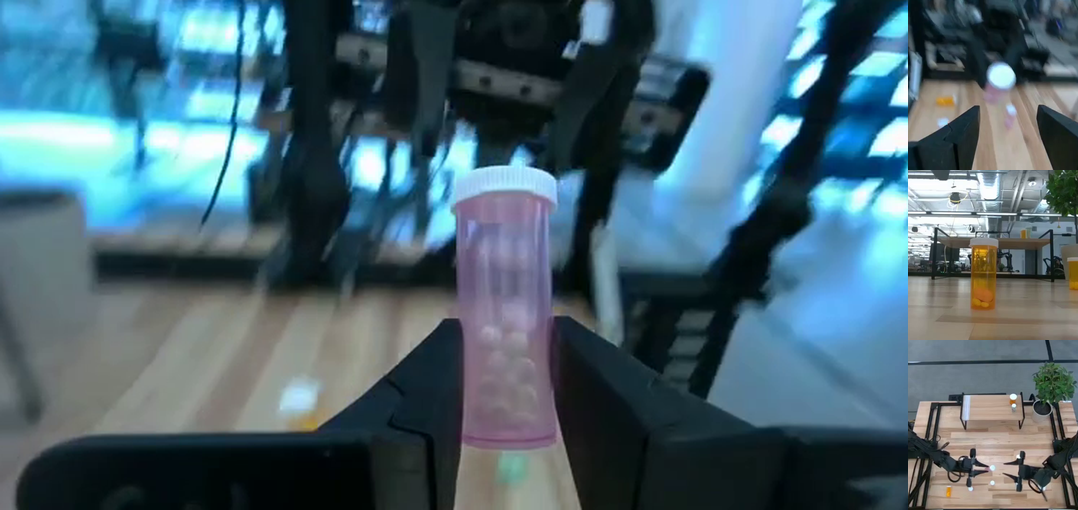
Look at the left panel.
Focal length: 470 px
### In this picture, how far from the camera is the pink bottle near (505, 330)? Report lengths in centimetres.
10.1

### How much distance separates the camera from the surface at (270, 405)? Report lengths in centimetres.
41.7

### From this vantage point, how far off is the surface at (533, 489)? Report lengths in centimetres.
35.2

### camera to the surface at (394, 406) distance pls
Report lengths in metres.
0.065

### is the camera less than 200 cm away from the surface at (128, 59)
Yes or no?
no

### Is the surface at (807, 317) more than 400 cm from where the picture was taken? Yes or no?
no

